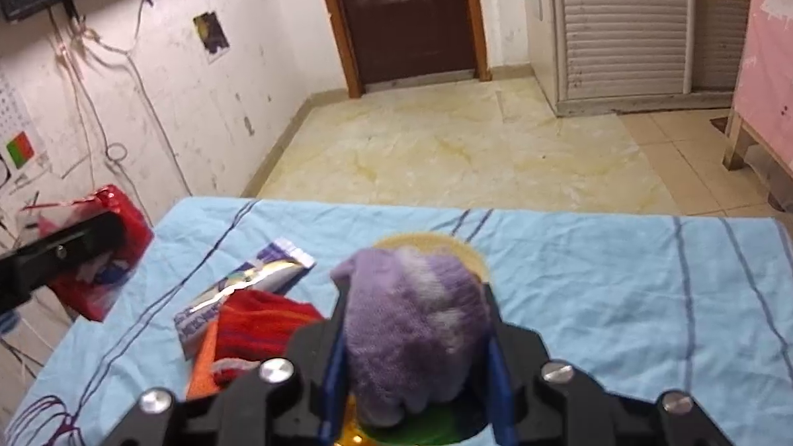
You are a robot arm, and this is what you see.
The width across the purple knitted cloth located at column 417, row 315 works out to 3.4 cm.
Measured from the camera, the farther of the purple knitted cloth located at column 417, row 315 and the toothpaste tube located at column 281, row 261 is the toothpaste tube.
